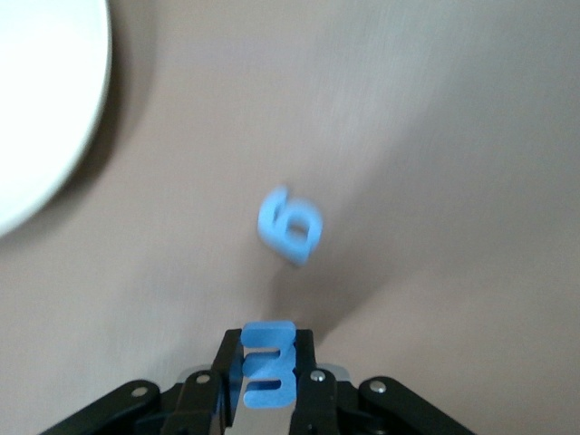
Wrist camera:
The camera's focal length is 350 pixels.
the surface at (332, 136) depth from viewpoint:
17.6cm
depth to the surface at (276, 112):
17.6cm
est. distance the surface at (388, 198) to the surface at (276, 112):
7.1cm
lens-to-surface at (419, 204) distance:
17.6cm
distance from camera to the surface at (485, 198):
17.3cm
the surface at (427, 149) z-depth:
17.3cm
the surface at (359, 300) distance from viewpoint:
18.1cm
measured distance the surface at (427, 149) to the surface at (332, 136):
4.8cm
